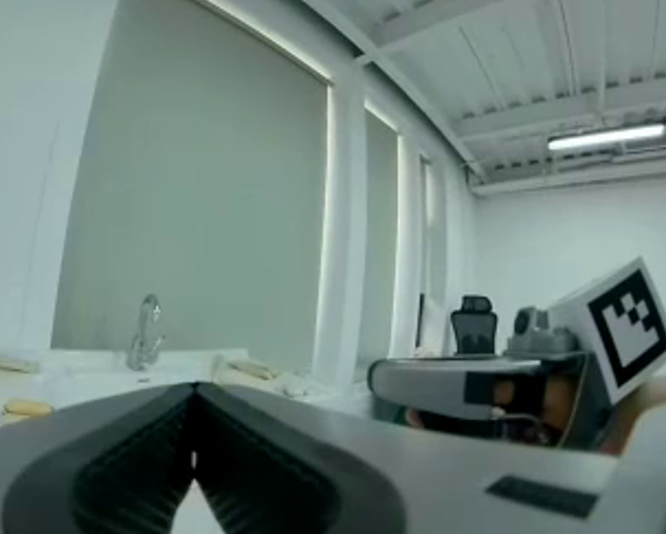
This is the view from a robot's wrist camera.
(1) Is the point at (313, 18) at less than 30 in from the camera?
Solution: No
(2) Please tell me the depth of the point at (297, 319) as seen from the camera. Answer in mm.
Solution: ~1992 mm
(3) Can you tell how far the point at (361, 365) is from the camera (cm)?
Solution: ~258.0 cm
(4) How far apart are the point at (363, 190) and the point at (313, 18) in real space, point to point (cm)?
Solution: ~114.9 cm
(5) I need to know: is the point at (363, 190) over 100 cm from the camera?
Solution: Yes
